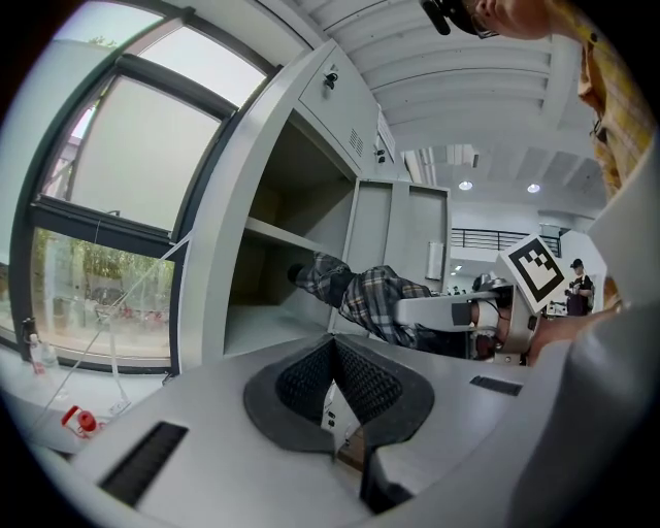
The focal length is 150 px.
1. what is distance between the umbrella at pixel 363,300 and the point at 221,325
roughly 18.4 centimetres
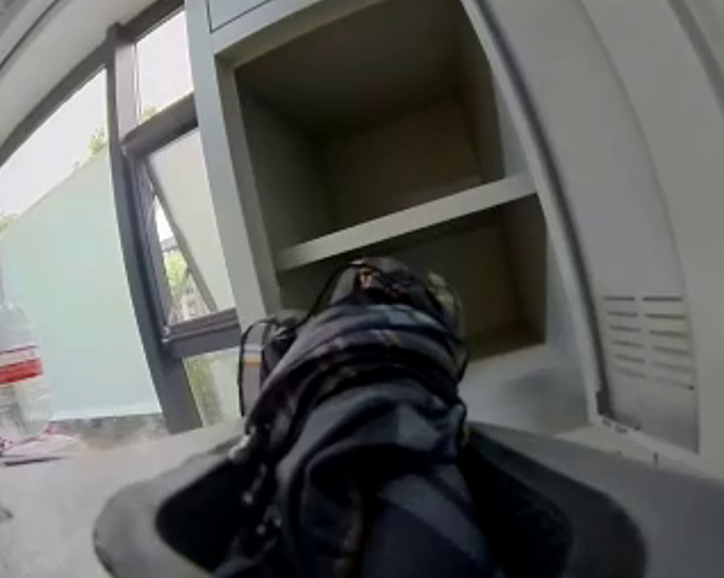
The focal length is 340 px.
2. what is distance between the shelf at pixel 410,226 and the point at 96,360
roughly 185.4 centimetres
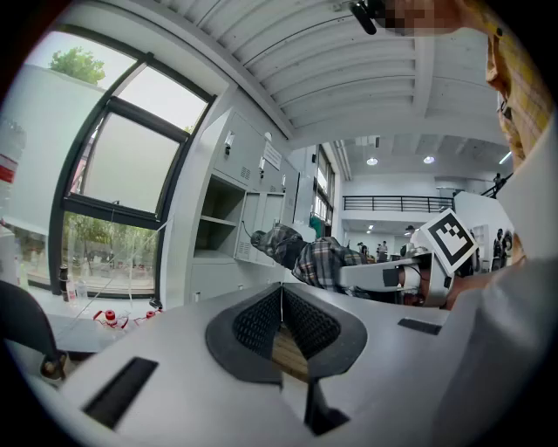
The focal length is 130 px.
3. what is distance between the point at 370,187 and the point at 363,132
roughly 533.9 centimetres
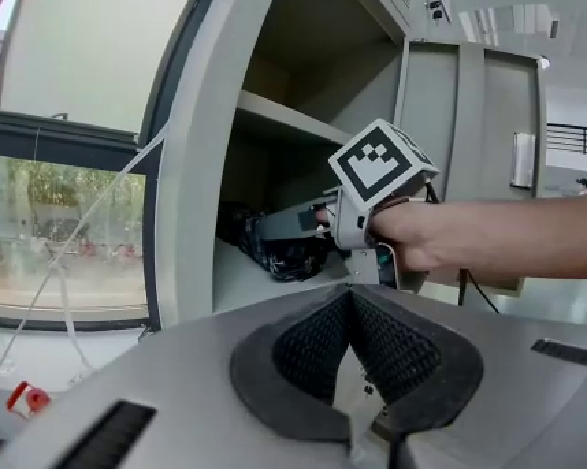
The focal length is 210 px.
4. what is distance between the point at 318,301 and the umbrella at pixel 274,249
roughly 17.6 centimetres
